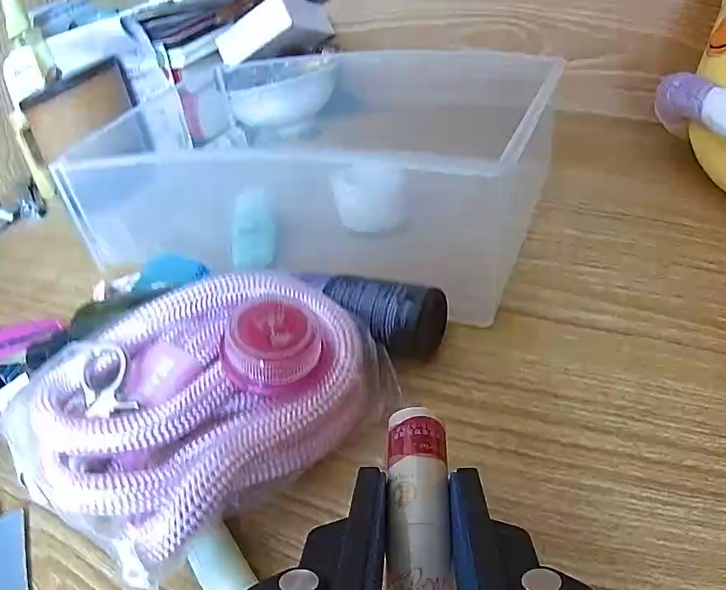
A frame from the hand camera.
What depth does the camera see pixel <657, 587> at?
Answer:
106 mm.
From the camera's point of view, how much farther is pixel <60, 208> than pixel <714, 337>?
Answer:
242 mm.
How much distance separates the camera from pixel <366, 247>?
Answer:
198 mm.
